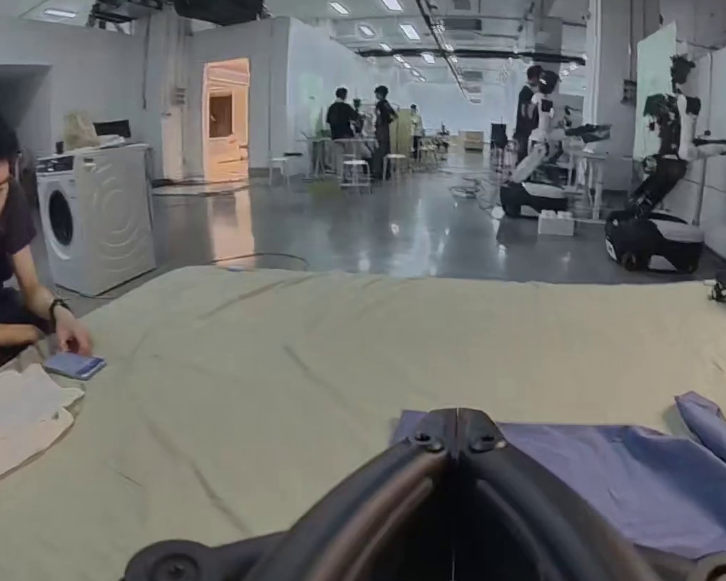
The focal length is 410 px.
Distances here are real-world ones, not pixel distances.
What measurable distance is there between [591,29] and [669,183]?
4.164 m

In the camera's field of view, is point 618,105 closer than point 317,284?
No

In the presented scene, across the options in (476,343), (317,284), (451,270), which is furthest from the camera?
(451,270)

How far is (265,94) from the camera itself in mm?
6514

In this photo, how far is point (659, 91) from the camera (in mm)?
2785

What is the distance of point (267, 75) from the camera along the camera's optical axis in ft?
20.966

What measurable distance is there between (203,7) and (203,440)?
7.343 meters

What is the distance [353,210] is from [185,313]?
3700 mm

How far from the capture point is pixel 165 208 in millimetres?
5078

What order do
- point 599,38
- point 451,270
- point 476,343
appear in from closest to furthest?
point 476,343, point 451,270, point 599,38

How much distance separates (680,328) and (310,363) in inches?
29.88

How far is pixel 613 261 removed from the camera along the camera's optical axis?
8.271 ft

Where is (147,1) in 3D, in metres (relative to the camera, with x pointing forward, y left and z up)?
(5.293, 4.116, 4.692)

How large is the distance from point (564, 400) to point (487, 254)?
2453 millimetres

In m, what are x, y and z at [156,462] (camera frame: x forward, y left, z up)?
(0.473, 0.281, -0.227)

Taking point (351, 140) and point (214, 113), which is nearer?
point (351, 140)

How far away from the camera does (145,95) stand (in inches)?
241.67

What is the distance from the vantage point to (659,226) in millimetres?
2117

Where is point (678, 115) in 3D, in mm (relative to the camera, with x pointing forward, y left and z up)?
(1847, -1970, 1108)

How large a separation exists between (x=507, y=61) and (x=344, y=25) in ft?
10.642

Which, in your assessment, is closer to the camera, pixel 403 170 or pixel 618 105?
pixel 618 105

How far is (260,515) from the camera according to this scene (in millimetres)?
406

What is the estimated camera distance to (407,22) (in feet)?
21.100
